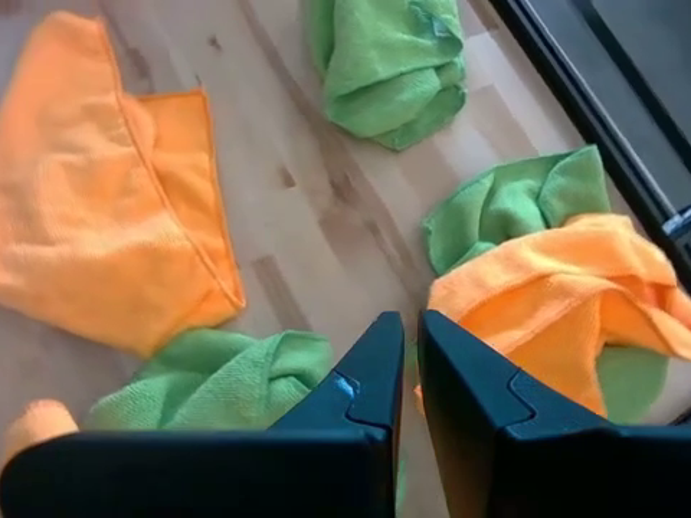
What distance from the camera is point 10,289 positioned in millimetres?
328

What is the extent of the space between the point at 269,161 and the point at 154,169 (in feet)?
0.294

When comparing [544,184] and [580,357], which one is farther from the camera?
[544,184]

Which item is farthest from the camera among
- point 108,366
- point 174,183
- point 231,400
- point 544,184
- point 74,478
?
point 544,184

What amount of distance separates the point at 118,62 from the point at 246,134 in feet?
0.413

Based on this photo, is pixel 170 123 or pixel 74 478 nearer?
pixel 74 478

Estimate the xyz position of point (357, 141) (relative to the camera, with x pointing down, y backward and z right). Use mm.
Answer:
(-103, -411, 11)

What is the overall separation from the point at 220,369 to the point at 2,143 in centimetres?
24.5

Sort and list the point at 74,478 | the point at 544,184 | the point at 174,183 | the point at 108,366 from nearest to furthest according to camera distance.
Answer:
1. the point at 74,478
2. the point at 108,366
3. the point at 174,183
4. the point at 544,184

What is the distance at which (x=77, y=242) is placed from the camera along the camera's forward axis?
0.336 metres

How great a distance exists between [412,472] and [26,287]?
30.0 centimetres

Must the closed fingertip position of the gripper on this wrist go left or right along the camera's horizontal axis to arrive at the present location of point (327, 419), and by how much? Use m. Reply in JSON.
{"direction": "left", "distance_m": 0.020}

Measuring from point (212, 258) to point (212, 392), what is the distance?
10.4cm

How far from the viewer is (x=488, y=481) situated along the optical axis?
0.208 ft

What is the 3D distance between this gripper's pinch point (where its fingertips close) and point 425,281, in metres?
0.279

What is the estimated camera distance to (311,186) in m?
0.395

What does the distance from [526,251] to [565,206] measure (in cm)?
9.8

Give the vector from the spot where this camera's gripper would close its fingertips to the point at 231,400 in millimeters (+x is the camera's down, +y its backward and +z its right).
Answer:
(72, -193, -90)

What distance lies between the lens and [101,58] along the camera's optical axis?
15.52 inches

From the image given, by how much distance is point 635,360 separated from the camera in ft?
1.161

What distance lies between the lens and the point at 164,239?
0.334 metres

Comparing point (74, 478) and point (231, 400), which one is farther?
point (231, 400)

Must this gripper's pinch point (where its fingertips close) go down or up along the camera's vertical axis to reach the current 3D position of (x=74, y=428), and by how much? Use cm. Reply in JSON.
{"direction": "down", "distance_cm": 7.8}

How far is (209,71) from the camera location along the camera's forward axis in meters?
0.414

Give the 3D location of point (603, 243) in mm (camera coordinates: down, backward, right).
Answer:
(-11, -332, 191)

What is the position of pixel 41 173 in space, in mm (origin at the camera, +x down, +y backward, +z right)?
(-63, -355, -224)

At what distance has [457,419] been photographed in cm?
7.6
